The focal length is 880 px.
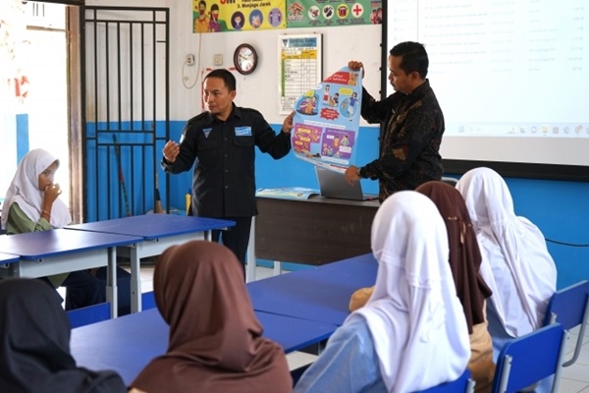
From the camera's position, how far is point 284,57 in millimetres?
7133

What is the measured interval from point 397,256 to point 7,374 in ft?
3.35

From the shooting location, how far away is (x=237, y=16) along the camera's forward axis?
7465 millimetres

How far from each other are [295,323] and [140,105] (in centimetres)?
540

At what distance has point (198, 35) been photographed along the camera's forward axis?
7789 mm

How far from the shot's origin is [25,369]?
5.24ft

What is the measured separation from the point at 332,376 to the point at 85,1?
602cm

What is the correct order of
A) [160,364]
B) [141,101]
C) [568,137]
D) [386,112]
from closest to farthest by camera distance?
[160,364]
[386,112]
[568,137]
[141,101]

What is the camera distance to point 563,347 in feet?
8.71

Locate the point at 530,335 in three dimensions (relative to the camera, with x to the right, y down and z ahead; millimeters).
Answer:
(653, 384, 2432)

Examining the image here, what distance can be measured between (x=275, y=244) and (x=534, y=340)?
11.6 feet

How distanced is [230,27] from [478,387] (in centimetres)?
535

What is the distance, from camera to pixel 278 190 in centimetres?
610

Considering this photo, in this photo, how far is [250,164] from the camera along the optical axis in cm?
500

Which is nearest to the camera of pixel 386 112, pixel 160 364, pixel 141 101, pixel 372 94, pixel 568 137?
pixel 160 364

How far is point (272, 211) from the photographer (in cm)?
590

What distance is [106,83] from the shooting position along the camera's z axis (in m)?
7.63

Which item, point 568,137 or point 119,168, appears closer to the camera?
point 568,137

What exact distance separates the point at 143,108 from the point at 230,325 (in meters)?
6.27

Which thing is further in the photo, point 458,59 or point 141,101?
point 141,101

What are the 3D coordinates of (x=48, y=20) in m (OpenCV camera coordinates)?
(-2.05, -1.47, 7.33)

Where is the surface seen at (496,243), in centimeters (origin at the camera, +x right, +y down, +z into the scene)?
(74, 17, 325)

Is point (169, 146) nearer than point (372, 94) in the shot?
Yes
